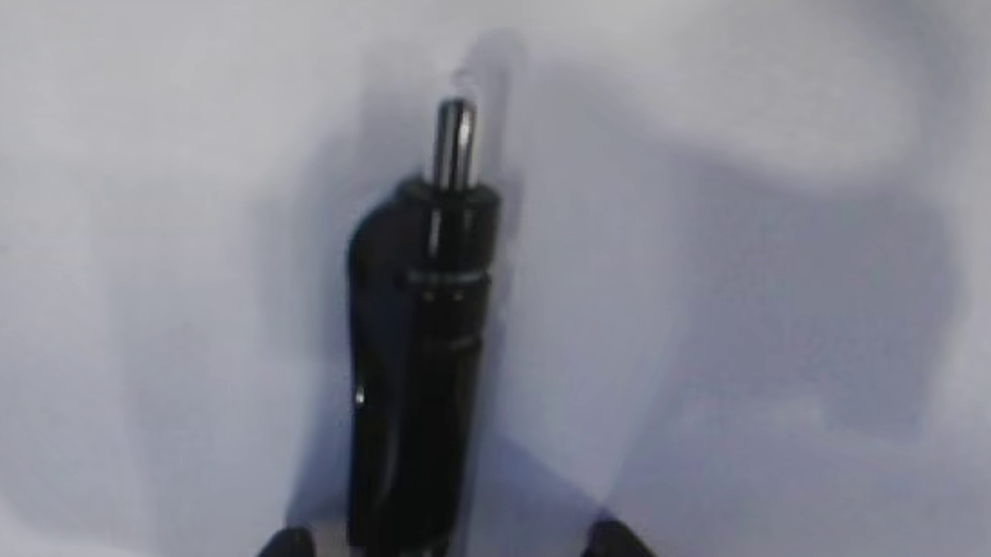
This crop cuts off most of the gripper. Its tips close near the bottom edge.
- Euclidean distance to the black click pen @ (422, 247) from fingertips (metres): 0.049
